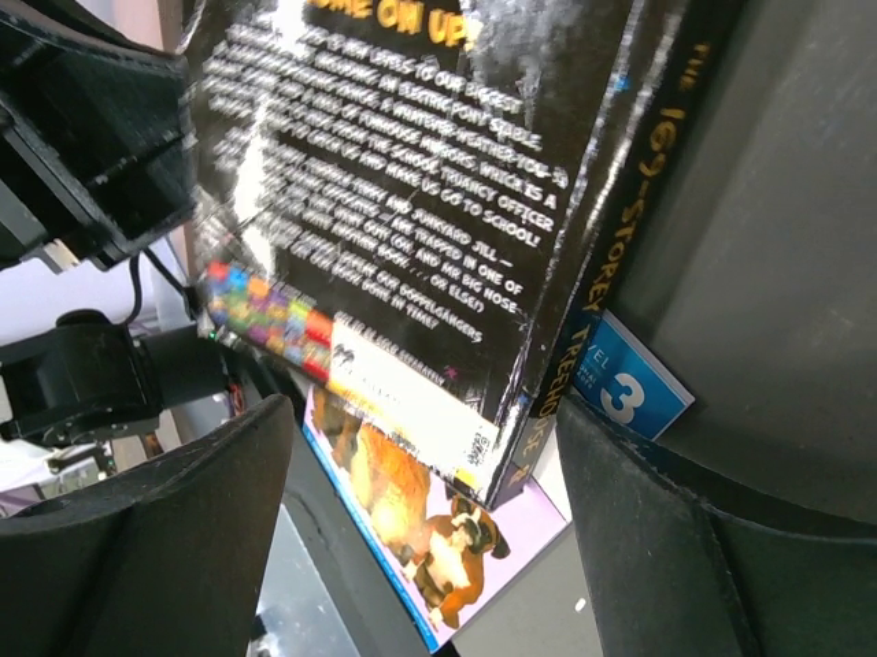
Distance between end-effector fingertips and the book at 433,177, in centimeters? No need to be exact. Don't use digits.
Six centimetres.
